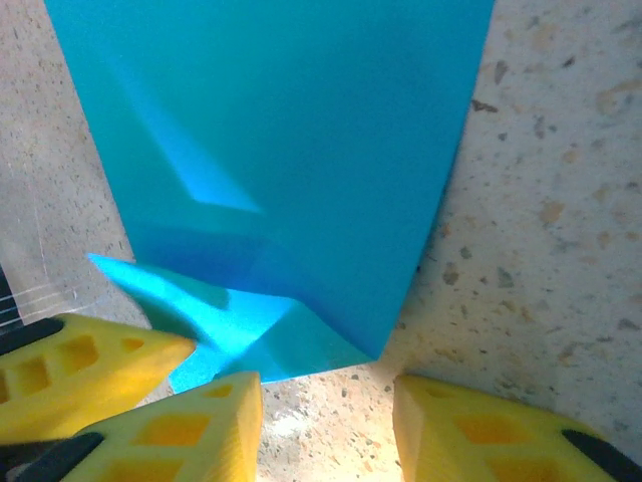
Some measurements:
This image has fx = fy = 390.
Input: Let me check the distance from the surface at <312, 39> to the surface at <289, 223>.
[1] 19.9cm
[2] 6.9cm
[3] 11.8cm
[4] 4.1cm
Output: 4
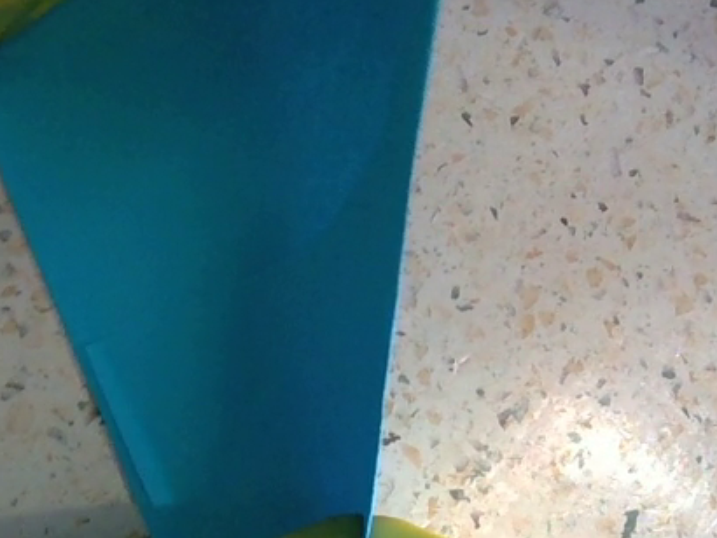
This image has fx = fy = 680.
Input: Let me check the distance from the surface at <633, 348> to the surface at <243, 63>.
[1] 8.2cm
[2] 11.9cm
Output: 1
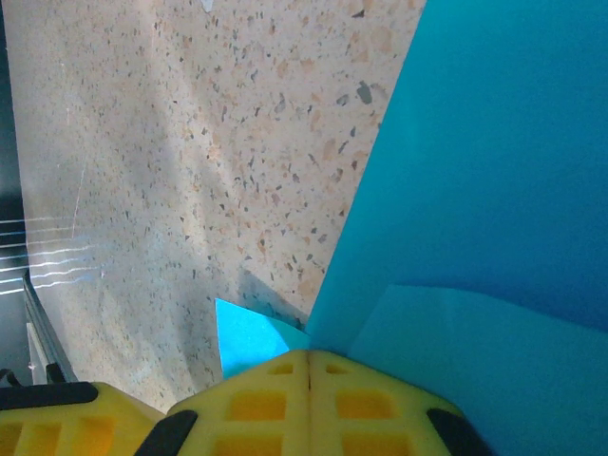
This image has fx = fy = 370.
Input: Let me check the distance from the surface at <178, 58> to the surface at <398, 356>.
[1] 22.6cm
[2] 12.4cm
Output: 2
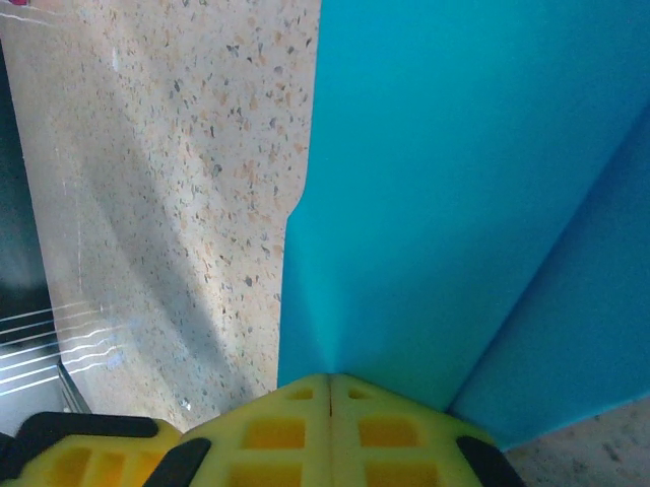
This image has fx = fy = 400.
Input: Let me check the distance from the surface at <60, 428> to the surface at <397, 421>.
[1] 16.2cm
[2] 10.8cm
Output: 2
